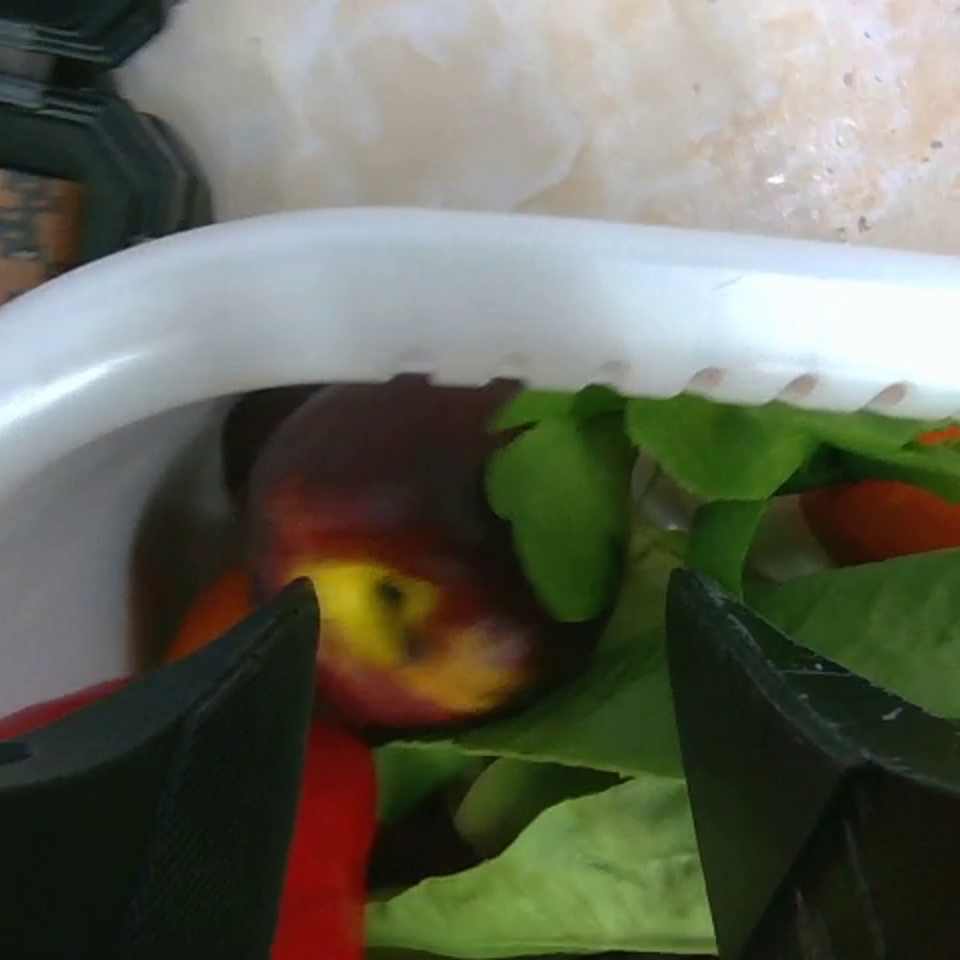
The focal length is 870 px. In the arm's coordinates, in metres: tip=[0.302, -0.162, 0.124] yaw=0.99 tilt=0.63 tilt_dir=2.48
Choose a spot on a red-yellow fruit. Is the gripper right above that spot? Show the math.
Red-yellow fruit: pixel (377, 571)
Spot straight below the gripper: (498, 592)
Gap right in the picture ≈ -0.021 m
Gap up in the picture ≈ 0.003 m
Picture right, in the arm's axes = (cos(yaw), sin(yaw)) = (cos(0.99), sin(0.99)) = (0.549, 0.836)
Picture up, in the arm's axes = (-sin(yaw), cos(yaw)) = (-0.836, 0.549)
Move = gap right × picture right + gap up × picture up = -0.021 × (0.549, 0.836) + 0.003 × (-0.836, 0.549) = (-0.014, -0.016) m
Target = tip + move = (0.302, -0.162) + (-0.014, -0.016) = (0.288, -0.178) m
Length of the move = √((-0.014)² + (-0.016)²) = 0.021 m
Lined up (within 0.02 m)? 0.021 ≥ 0.02, so no
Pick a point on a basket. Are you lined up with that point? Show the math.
Basket: pixel (637, 301)
Spot straight below the gripper: (498, 592)
Gap right in the picture ≈ 0.013 m
Gap up in the picture ≈ 0.050 m
Picture right, in the arm's axes = (cos(yaw), sin(yaw)) = (cos(0.99), sin(0.99)) = (0.549, 0.836)
Picture up, in the arm's axes = (-sin(yaw), cos(yaw)) = (-0.836, 0.549)
Move = gap right × picture right + gap up × picture up = 0.013 × (0.549, 0.836) + 0.050 × (-0.836, 0.549) = (-0.035, 0.038) m
Target = tip + move = (0.302, -0.162) + (-0.035, 0.038) = (0.267, -0.124) m
Length of the move = √((-0.035)² + 0.038²) = 0.052 m
Lined up (within 0.02 m)? 0.052 ≥ 0.02, so no
